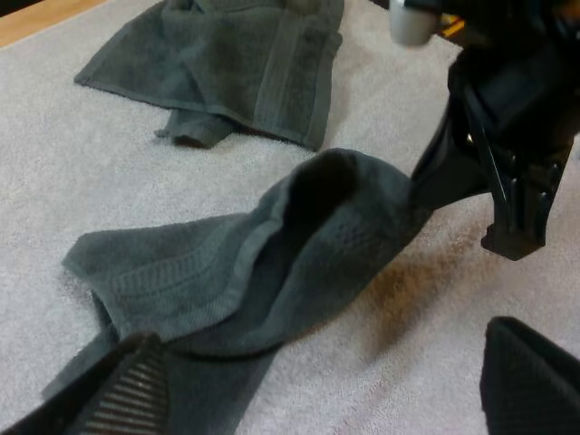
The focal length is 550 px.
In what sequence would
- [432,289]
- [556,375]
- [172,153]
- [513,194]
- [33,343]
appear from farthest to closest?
[172,153] → [432,289] → [33,343] → [513,194] → [556,375]

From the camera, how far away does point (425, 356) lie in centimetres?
40.0

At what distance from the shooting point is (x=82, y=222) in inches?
17.51

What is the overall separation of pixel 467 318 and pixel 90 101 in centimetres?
40.0

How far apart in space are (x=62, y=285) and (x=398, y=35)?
0.299 m

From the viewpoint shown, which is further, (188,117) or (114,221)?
(188,117)

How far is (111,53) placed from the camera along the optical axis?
571mm

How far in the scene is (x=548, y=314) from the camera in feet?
1.427

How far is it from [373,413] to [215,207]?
211mm

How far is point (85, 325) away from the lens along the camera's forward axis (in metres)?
0.388

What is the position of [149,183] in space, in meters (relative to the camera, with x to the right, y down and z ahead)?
(-0.132, -0.038, 0.479)

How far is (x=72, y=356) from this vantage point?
14.67 inches

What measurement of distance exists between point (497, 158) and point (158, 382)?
0.217 metres

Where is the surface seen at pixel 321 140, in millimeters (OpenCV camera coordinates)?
(19, -82, 524)

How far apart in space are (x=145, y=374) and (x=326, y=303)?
0.317 meters

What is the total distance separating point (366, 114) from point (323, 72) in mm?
61

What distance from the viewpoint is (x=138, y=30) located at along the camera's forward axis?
1.902ft

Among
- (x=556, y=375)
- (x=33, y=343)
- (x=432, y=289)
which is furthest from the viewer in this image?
(x=432, y=289)

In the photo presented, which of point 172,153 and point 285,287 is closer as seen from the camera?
point 285,287

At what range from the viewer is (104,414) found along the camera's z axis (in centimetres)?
7.8

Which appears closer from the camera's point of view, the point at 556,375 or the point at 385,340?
the point at 556,375

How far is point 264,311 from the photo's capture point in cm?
39.9

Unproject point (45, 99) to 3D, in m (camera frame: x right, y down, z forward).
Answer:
(-0.245, -0.123, 0.534)
